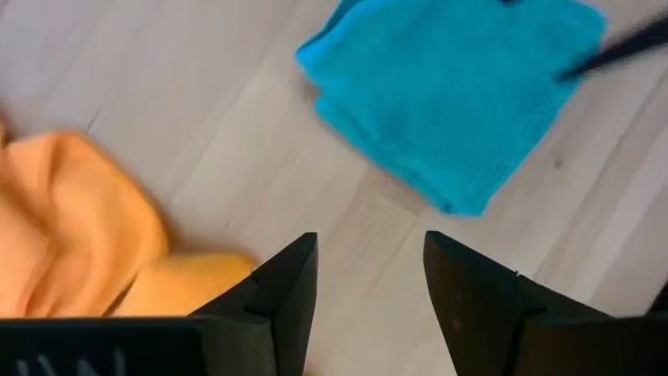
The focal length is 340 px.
Checking: how far is the table @ (372, 282) from my camera right now? Report lengths in mm. 227 mm.
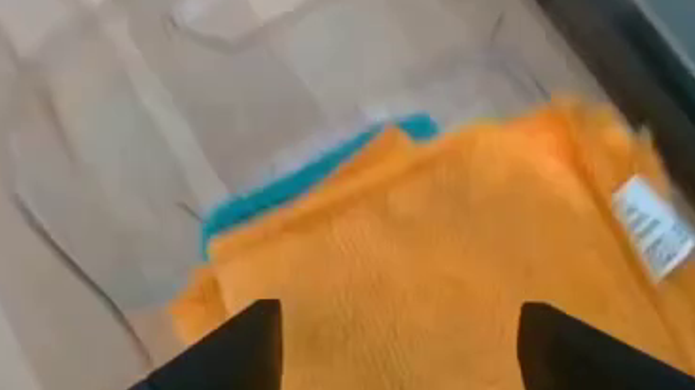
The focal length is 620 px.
Checking: how far is the top orange towel @ (468, 286) from my camera right now? Report lengths in mm. 133 mm.
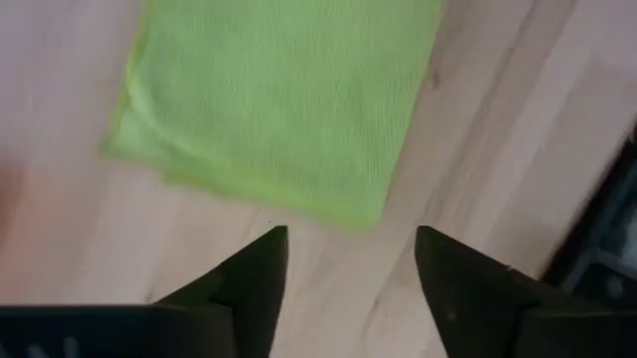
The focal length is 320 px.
Checking: how far is pixel (503, 314) from my camera right now? Report lengths in mm. 60 mm.
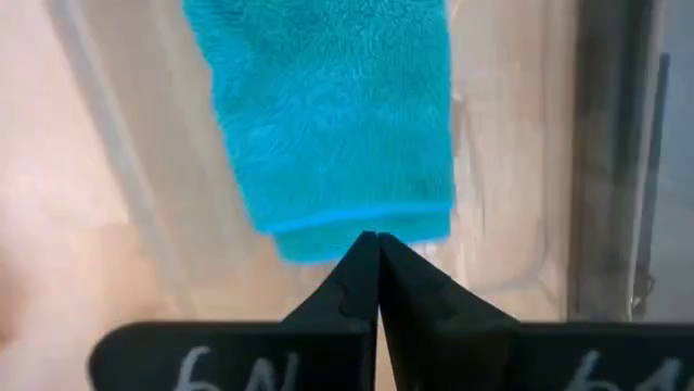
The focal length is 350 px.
Checking: how far is the teal towel @ (330, 103) from my camera right now? Report lengths in mm. 140 mm.
